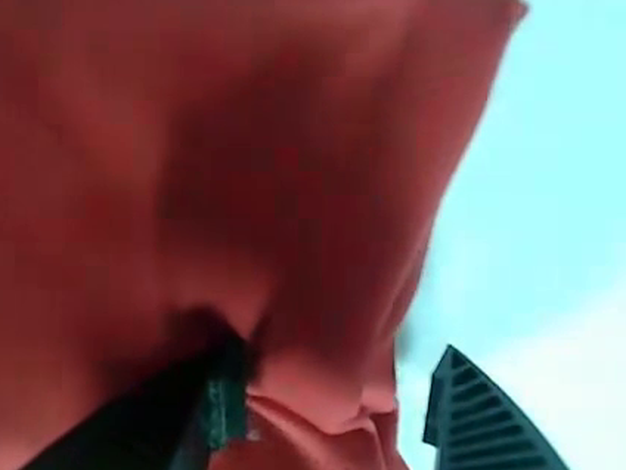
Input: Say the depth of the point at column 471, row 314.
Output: 14.1 centimeters
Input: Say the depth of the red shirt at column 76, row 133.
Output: 12.0 centimeters
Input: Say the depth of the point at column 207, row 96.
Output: 11.9 centimeters
